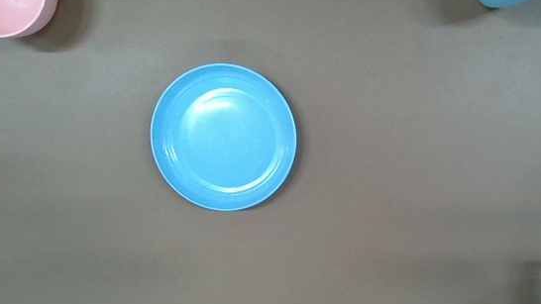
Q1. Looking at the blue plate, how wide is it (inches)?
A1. 8.0 inches

